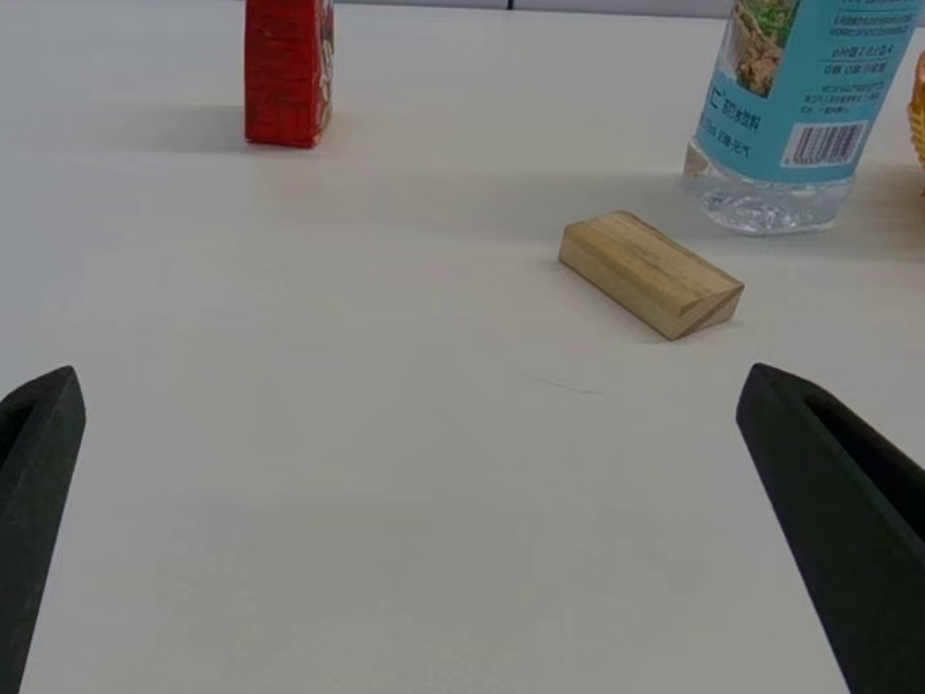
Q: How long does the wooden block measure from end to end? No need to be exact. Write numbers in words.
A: seven centimetres
